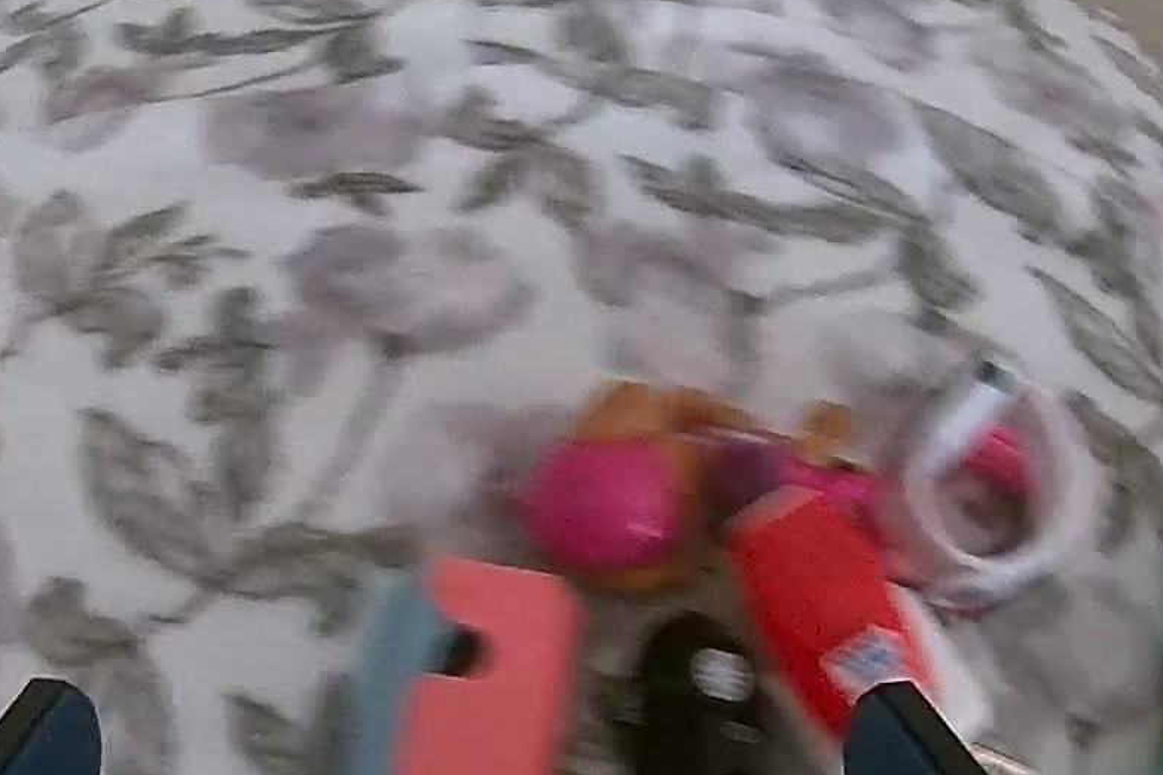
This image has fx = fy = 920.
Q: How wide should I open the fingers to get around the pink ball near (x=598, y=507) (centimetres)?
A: 3.5 centimetres
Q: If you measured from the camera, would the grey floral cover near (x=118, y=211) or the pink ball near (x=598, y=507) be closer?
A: the pink ball
